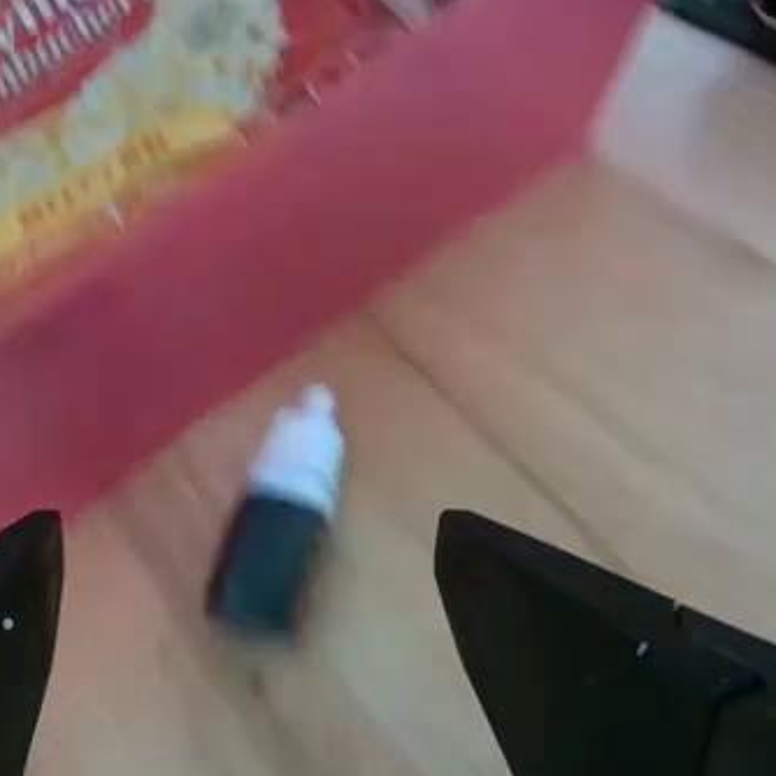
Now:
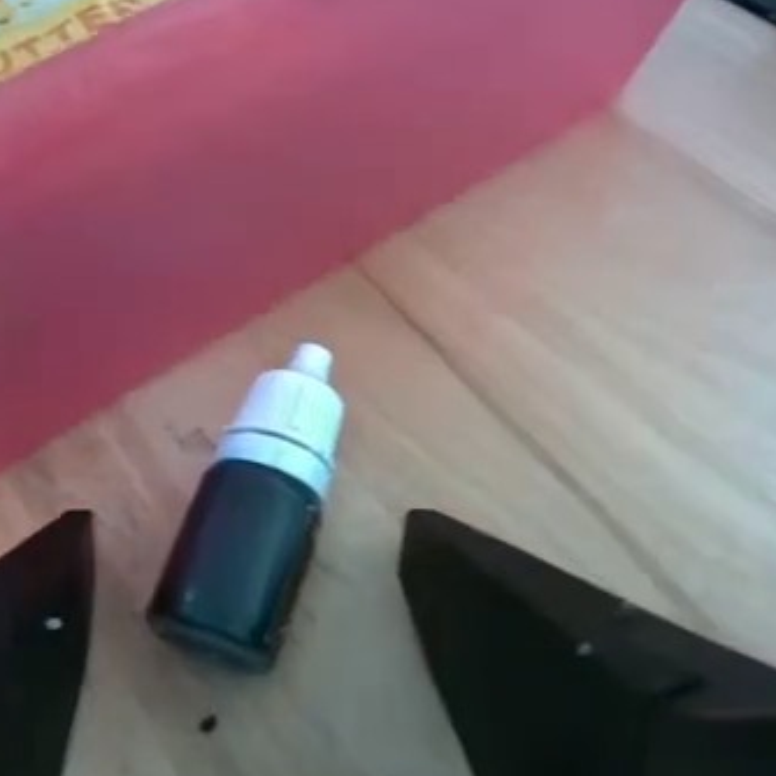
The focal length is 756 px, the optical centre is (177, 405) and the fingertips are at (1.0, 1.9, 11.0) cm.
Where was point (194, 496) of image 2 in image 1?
[230, 512]
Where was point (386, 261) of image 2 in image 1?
[385, 304]
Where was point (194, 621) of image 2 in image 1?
[233, 610]
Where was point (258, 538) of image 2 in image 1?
[277, 543]
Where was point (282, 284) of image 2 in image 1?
[294, 334]
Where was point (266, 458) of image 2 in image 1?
[282, 486]
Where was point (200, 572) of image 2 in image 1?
[237, 573]
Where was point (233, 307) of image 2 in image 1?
[259, 362]
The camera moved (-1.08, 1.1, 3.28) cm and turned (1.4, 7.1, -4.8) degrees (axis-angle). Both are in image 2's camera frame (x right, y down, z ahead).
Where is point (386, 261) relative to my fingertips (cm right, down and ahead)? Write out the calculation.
Same point in image 1: (385, 304)
Lens distortion: small
With the camera's turn undone = (385, 304) rotated by (-1.4, -7.1, 4.8) degrees = (293, 339)
Shift in x = 293 − 386 = -93 px
Pixels from centre = 293 − 177 = 116 px
Depth = (focal length × move right − pixels from centre × move ahead) ÷ shift = (756 × (-1.08) − 116 × 3.28) ÷ (-93) = (-816.48 − 380.48) ÷ (-93) = -1196.96 ÷ (-93) = 12.9 cm
Right of the camera = (x − centre x) × depth ÷ focal length = (386 − 177) × 12.9 ÷ 756 = 3.6 cm
Down from the camera = (y − centre y) × depth ÷ focal length = (261 − 405) × 12.9 ÷ 756 = -2.5 cm
Offset = (right, down, depth) − fingertips = (3.6, -2.5, 12.9) − (1.0, 1.9, 11.0) = (2.6, -4.4, 1.9) cm
Would closing now pinch that exact spot? no
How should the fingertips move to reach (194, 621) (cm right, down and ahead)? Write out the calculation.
Same point in image 1: (233, 610)
Lens distortion: small
With the camera's turn undone = (233, 610) rotated by (-1.4, -7.1, 4.8) degrees = (121, 630)
Shift in x = 121 − 194 = -73 px
Pixels from centre = 121 − 177 = -56 px
Depth = (focal length × move right − pixels from centre × move ahead) ÷ shift = (756 × (-1.08) − (-56) × 3.28) ÷ (-73) = (-816.48 − (-183.68)) ÷ (-73) = -632.8 ÷ (-73) = 8.7 cm
Right of the camera = (x − centre x) × depth ÷ focal length = (194 − 177) × 8.7 ÷ 756 = 0.2 cm
Down from the camera = (y − centre y) × depth ÷ focal length = (621 − 405) × 8.7 ÷ 756 = 2.5 cm
Offset = (right, down, depth) − fingertips = (0.2, 2.5, 8.7) − (1.0, 1.9, 11.0) = (-0.8, 0.6, -2.3) cm
Would closing now pinch that exact spot? yes
